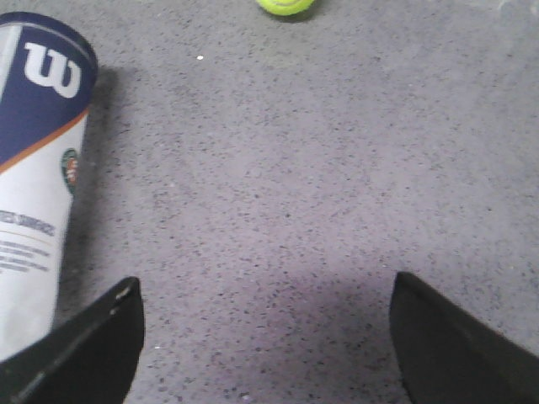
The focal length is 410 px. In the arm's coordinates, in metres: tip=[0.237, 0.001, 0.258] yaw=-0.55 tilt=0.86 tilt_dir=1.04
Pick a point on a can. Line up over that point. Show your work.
Can: pixel (47, 62)
Where the gripper would land: (285, 367)
Gap right in the image ≈ -0.143 m
Gap up in the image ≈ 0.174 m
Image right, in the arm's axes = (cos(yaw), sin(yaw)) = (cos(-0.55), sin(-0.55)) = (0.853, -0.523)
Image up, in the arm's axes = (-sin(yaw), cos(yaw)) = (0.523, 0.853)
Move = gap right · image right + gap up · image up = -0.143 · (0.853, -0.523) + 0.174 · (0.523, 0.853) = (-0.031, 0.223) m
Target = tip + move = (0.237, 0.001) + (-0.031, 0.223) = (0.206, 0.224) m
Distance to move = √((-0.031)² + 0.223²) = 0.225 m
Lined up before moving (within 0.02 m)? 0.225 ≥ 0.02, so no
